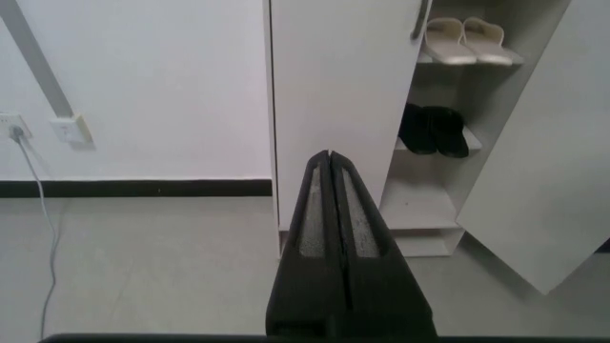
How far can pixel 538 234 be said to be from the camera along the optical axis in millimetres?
577

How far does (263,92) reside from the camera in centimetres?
74.5

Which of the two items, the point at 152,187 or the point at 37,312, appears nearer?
the point at 37,312

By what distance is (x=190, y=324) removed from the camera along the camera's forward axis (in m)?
0.677

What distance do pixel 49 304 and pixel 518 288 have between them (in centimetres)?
111.7

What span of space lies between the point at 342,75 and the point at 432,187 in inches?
19.61

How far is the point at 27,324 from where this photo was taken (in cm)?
67.7

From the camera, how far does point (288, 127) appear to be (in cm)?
52.4

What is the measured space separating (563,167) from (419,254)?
0.399 meters

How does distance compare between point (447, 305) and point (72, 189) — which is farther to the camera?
point (72, 189)

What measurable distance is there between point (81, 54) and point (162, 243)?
1.586 feet

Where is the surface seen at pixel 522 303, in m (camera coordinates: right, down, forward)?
(0.526, 0.306, 0.739)

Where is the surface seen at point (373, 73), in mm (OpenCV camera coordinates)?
(107, -155, 475)

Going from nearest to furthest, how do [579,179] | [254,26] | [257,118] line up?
[579,179] → [254,26] → [257,118]

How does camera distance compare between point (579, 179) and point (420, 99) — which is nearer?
point (579, 179)

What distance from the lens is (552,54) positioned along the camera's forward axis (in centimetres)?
47.4

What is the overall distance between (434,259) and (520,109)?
44.4 centimetres

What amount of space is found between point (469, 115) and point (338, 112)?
378mm

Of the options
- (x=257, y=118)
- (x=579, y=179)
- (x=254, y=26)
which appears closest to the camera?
(x=579, y=179)

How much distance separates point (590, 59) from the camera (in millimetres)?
440

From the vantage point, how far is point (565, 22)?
448 millimetres

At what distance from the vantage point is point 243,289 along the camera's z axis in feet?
2.431

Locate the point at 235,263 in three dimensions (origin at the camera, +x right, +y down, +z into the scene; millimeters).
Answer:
(-171, 223, 792)
